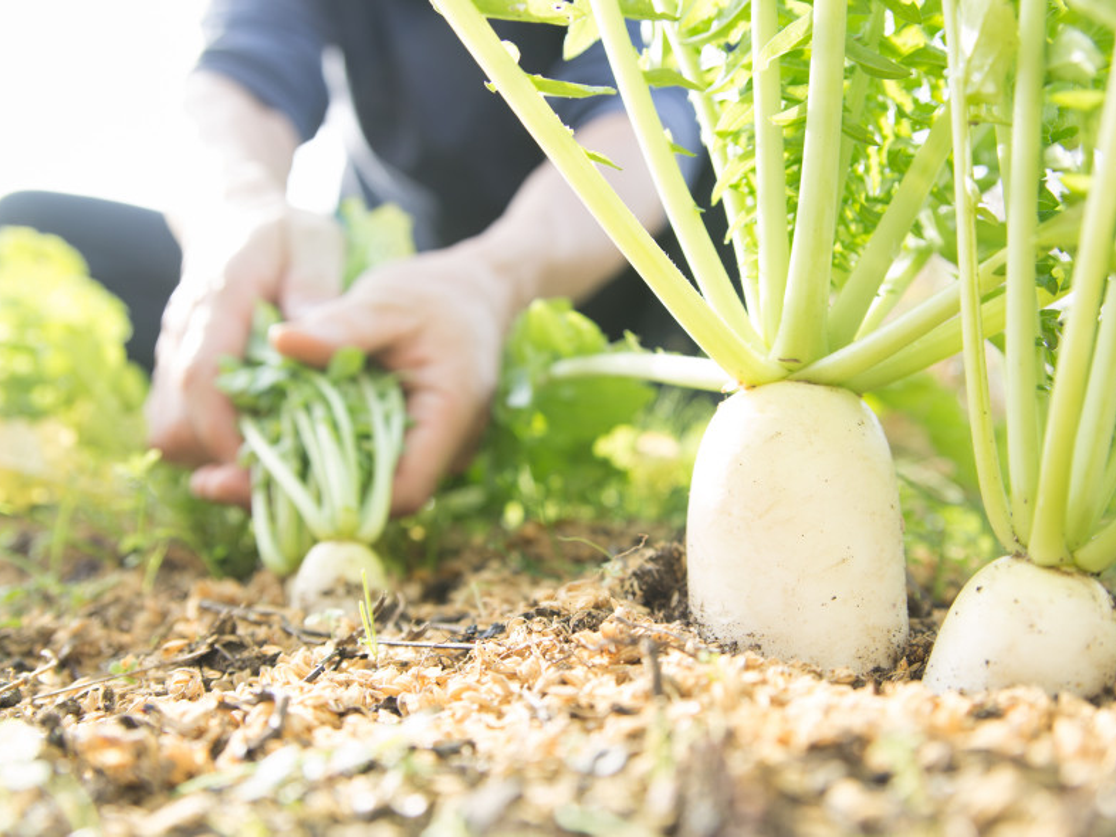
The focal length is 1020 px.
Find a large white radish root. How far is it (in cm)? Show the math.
Position in the image: (798, 531)
Edge pixels: (771, 385), (822, 664)
Apparent span = sqrt((822 - 771)^2 + (664 - 385)^2) = 284 px
Physical span ≈ 11.1 cm
Distance from the camera = focal length * physical span / apparent span = 1020 * 11.1 / 284 = 39.9 cm
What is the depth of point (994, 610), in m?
0.361
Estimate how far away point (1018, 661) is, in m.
0.356
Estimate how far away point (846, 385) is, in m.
0.420
